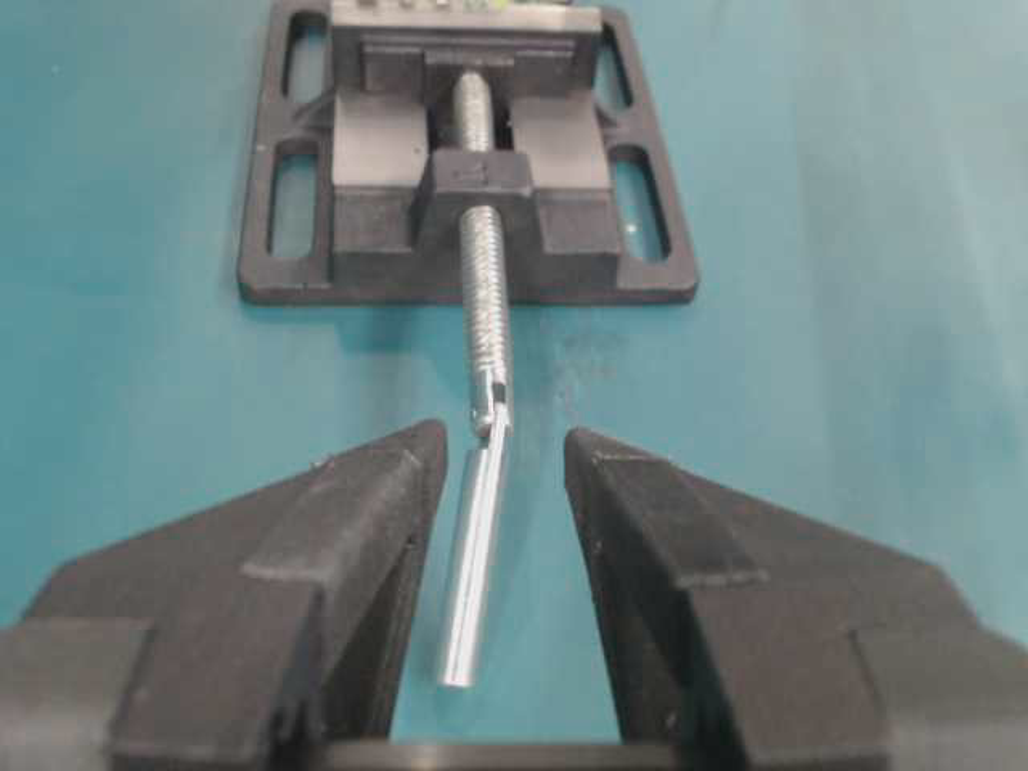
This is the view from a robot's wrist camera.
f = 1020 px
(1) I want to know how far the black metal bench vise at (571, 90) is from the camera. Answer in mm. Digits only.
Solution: 408
